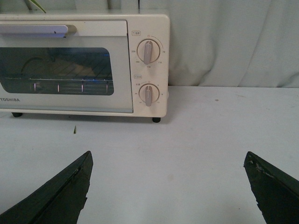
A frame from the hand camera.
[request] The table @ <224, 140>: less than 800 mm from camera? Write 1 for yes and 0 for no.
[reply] 1
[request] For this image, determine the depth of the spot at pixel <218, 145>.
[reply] 337 mm.
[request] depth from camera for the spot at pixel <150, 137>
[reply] 353 mm.
